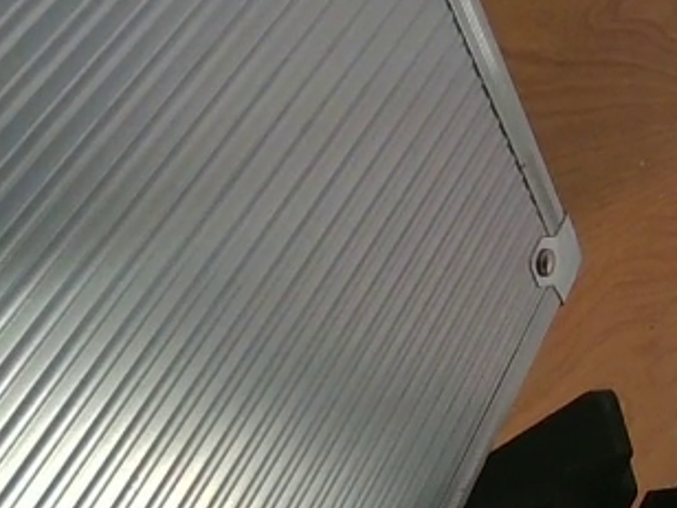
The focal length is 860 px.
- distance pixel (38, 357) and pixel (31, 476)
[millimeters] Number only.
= 15
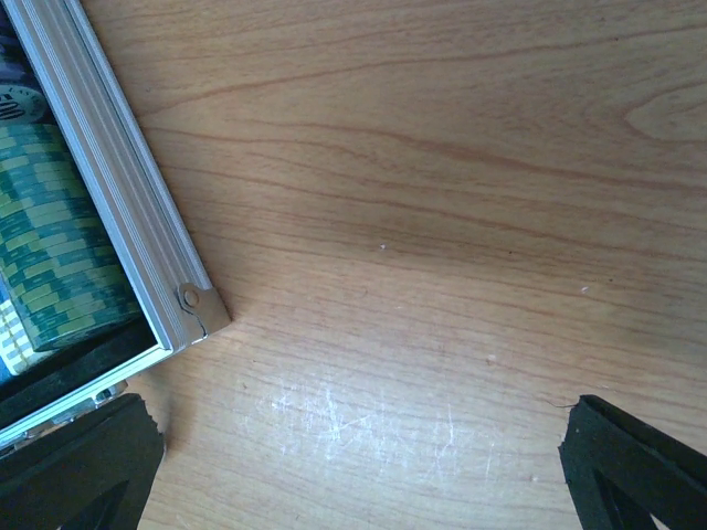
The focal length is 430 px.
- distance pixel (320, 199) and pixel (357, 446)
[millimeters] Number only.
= 86
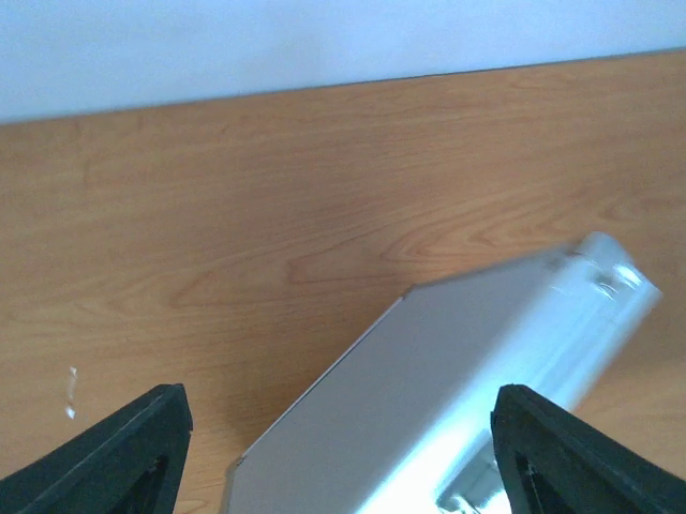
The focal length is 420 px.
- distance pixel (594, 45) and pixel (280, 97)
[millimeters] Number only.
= 369
